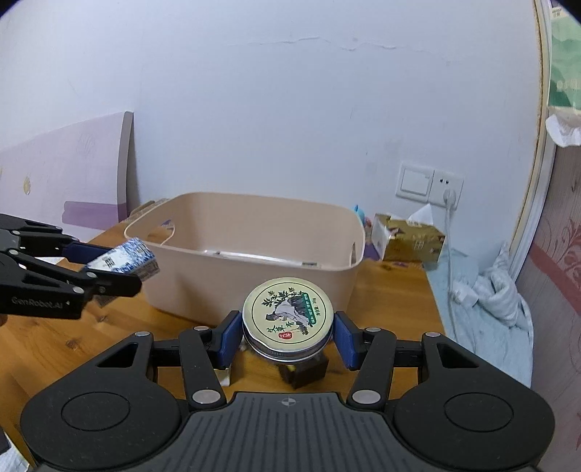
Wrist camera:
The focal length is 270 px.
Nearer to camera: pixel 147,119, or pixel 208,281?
pixel 208,281
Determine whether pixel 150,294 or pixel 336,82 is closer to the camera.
pixel 150,294
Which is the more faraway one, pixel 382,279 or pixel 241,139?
pixel 241,139
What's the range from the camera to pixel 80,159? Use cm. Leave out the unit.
69.8
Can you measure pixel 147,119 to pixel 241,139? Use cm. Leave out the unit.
32.9
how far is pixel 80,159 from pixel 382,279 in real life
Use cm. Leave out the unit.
100.6
